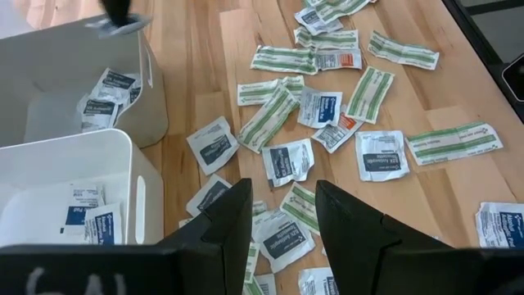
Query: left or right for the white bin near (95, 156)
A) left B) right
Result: A
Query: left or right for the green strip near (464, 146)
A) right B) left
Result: A
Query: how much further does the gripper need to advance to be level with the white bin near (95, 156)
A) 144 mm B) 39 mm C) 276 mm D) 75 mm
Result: A
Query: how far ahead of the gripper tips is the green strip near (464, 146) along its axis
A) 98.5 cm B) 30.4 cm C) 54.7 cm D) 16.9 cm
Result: D
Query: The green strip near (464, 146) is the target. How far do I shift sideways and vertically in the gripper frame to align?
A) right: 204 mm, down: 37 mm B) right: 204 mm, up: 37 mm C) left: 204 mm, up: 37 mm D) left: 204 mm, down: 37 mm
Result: A
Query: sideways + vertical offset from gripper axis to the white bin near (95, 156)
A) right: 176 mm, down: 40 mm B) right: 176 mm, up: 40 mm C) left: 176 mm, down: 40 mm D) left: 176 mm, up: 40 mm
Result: C
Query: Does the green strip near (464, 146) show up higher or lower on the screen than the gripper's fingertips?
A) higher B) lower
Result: A
